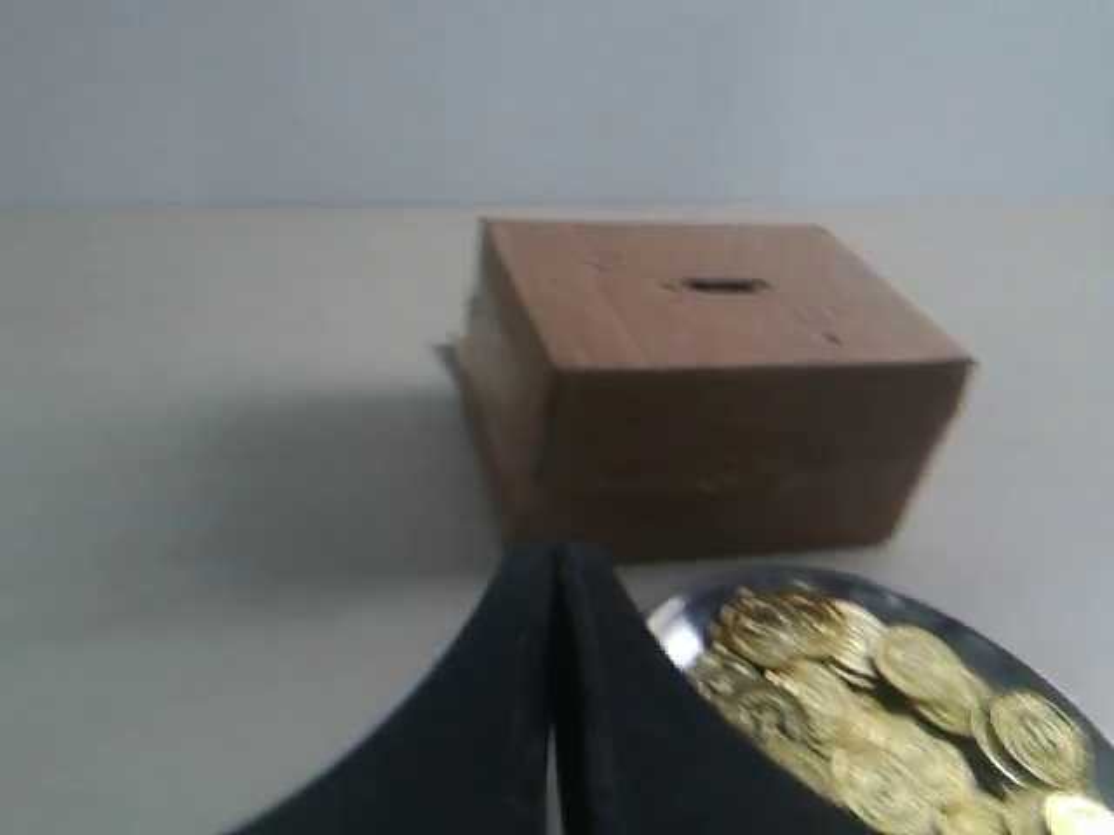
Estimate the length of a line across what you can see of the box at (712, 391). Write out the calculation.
Real span ≈ 16.7 cm
Endpoints: (710, 553), (715, 226)
Apparent span = √((715 - 710)² + (553 - 226)²) = 327 px
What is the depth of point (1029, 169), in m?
0.868
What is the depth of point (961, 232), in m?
0.793
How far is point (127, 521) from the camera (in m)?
0.364
